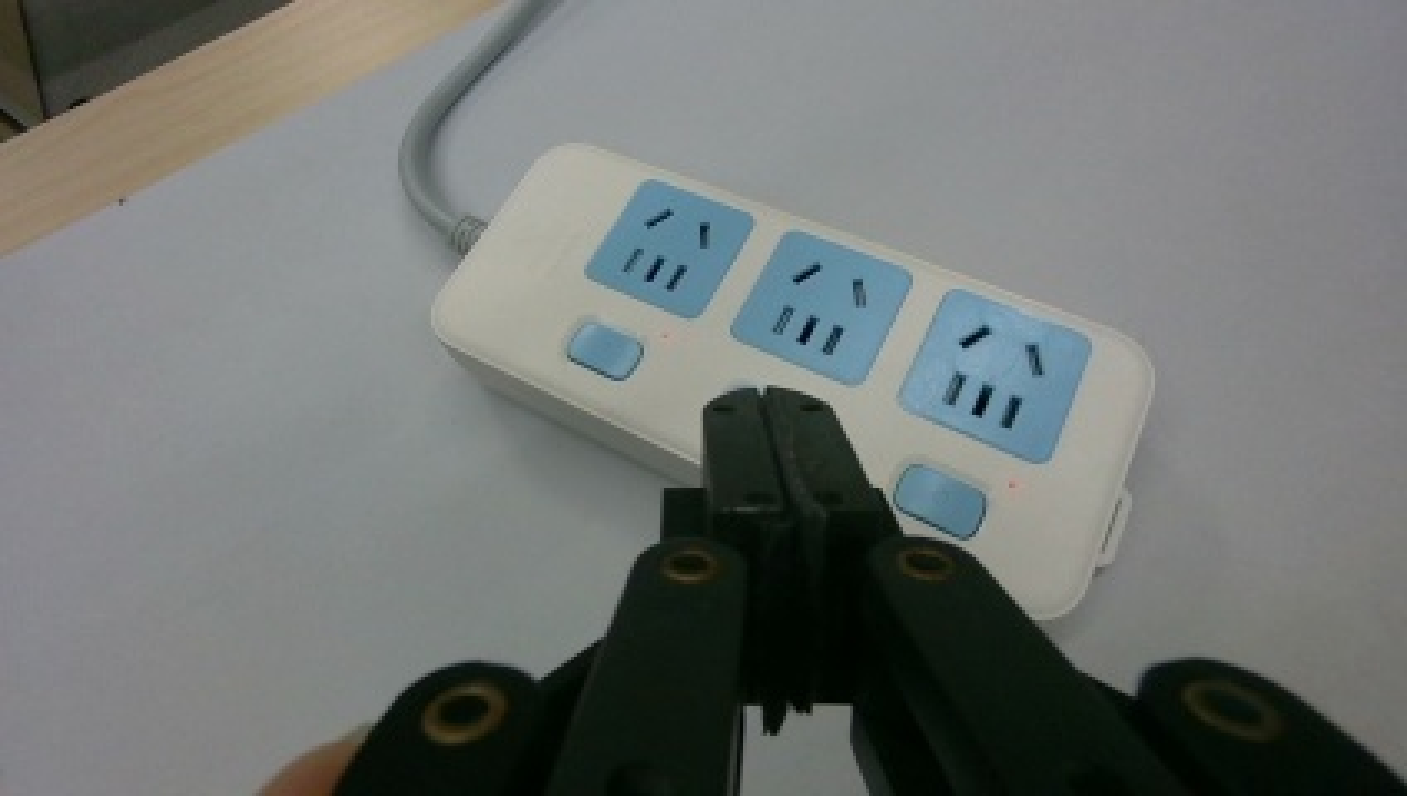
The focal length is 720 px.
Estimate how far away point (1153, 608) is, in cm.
16.4
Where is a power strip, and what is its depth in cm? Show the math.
Pixel: (642, 293)
Edges: (476, 245), (1127, 493)
Apparent span = sqrt((1127 - 476)**2 + (493 - 245)**2) = 697 px
Actual span ~ 16.5 cm
Distance from the camera = focal length * actual span / apparent span = 720 * 16.5 / 697 = 17.0 cm
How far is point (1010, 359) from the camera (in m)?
0.16
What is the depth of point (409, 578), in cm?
18.6
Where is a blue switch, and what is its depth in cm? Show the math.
Pixel: (934, 499)
Edges: (900, 480), (980, 520)
Apparent span = sqrt((980 - 900)**2 + (520 - 480)**2) = 89 px
Actual span ~ 1.8 cm
Distance from the camera = focal length * actual span / apparent span = 720 * 1.8 / 89 = 14.6 cm
